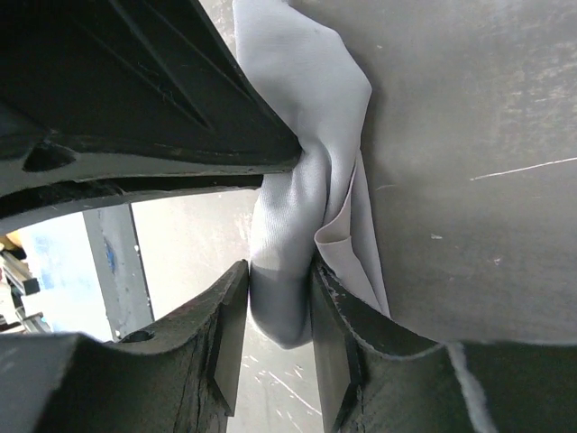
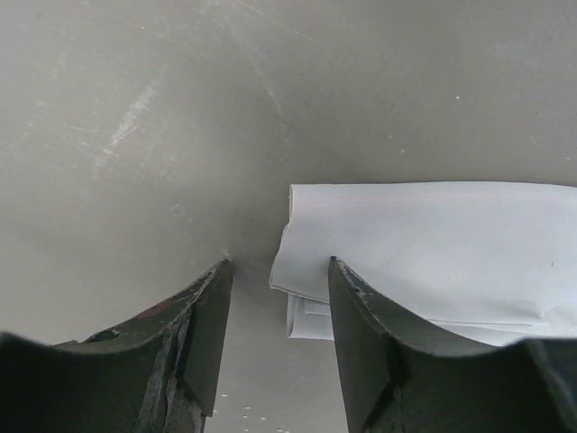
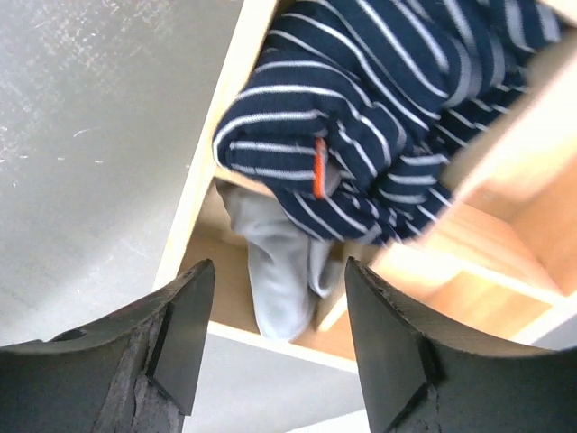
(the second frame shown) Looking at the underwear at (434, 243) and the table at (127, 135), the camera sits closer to the table.
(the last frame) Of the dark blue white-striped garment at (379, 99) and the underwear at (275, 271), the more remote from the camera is the underwear.
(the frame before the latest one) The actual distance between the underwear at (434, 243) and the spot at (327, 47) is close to 3.6 inches.
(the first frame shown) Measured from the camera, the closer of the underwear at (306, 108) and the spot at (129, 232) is the underwear at (306, 108).
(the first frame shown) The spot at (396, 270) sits 5.0 inches from the camera.
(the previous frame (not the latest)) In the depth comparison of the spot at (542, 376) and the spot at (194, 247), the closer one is the spot at (542, 376).
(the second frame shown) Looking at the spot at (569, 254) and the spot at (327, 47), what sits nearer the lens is the spot at (327, 47).
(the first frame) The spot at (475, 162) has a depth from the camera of 4.0 inches.
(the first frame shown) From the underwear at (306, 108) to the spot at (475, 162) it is 2.3 inches.
